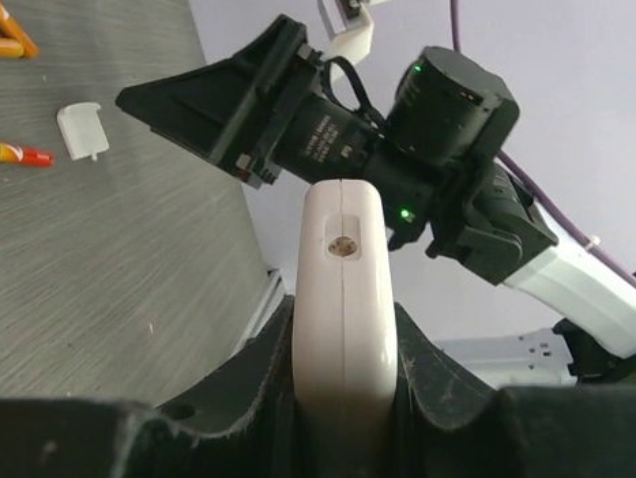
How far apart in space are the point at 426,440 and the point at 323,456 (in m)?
0.023

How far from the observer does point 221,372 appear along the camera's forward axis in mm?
96

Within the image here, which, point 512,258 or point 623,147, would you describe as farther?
point 623,147

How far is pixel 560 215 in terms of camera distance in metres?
0.411

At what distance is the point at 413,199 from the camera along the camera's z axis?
33.6 cm

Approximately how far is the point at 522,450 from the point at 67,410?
0.031 m

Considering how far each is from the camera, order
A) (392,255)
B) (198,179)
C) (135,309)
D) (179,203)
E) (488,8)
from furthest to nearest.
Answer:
(392,255) → (488,8) → (198,179) → (179,203) → (135,309)

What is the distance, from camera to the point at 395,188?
33.3 centimetres

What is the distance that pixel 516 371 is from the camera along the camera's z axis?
0.487 m

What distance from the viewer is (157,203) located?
0.487 m

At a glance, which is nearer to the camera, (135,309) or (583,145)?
(135,309)

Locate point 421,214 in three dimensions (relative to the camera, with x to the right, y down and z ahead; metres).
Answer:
(0.067, -0.016, 0.344)

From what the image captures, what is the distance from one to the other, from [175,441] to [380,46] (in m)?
0.734

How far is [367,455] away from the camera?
8.2 cm

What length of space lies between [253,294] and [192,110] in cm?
40.4

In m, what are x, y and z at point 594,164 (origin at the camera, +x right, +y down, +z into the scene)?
(0.393, -0.106, 0.731)

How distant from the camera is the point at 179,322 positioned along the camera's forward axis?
47.9 cm

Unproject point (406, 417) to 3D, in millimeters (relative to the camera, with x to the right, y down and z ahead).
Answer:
(15, 29, 86)

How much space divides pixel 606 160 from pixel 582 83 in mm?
113

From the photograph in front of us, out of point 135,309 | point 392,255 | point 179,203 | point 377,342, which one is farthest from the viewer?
point 392,255

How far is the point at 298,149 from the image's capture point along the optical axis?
0.336m

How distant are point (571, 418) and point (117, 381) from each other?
1.242 feet

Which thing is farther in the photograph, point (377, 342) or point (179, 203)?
point (179, 203)
